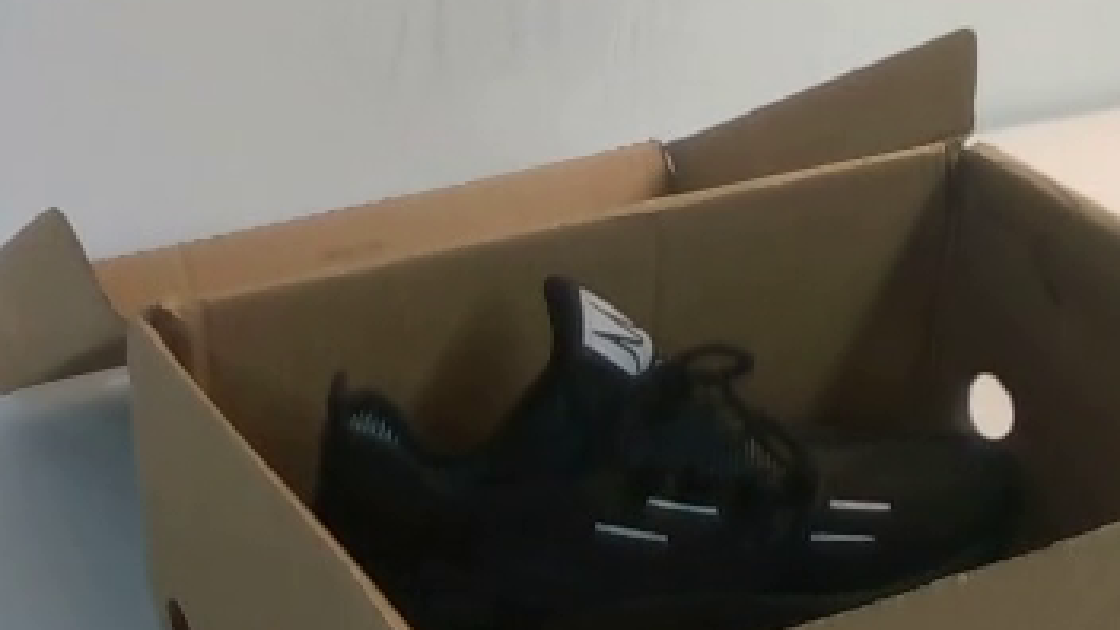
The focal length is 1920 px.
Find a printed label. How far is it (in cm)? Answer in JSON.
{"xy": [615, 338], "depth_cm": 59.0}
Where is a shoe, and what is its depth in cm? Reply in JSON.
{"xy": [644, 523], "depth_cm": 59.2}
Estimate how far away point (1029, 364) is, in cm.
68.6
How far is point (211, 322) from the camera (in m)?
0.581
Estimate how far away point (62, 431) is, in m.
0.747
